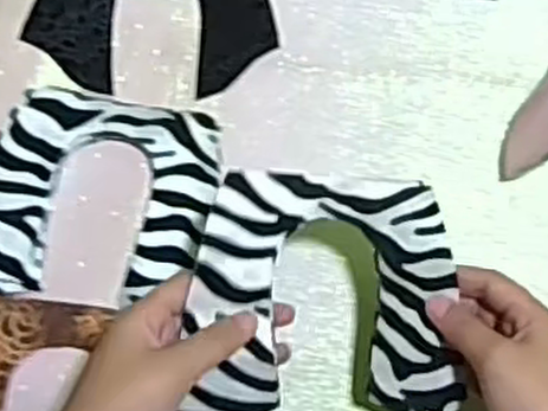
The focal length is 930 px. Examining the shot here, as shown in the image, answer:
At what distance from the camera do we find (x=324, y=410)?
0.56 m

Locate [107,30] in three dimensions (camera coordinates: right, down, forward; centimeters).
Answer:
(-10.9, -11.7, 62.0)

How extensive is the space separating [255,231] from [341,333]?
0.368ft

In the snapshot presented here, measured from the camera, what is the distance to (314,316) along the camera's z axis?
569 mm

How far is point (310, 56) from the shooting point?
0.61 metres

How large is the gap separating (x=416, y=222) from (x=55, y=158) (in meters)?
0.23

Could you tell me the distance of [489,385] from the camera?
0.45 metres

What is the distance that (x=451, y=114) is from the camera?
1.928 ft

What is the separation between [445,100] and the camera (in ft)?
1.94

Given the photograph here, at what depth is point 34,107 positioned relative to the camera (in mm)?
594

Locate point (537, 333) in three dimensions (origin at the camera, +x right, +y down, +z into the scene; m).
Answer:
(0.134, 0.065, 0.469)

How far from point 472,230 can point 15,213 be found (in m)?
0.28

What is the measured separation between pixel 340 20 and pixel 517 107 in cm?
13.1

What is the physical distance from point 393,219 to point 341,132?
11.0cm

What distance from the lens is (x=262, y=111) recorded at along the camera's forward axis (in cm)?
59.9

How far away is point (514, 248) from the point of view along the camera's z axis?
559 mm

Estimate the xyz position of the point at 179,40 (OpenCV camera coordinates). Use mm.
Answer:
(-62, -110, 618)
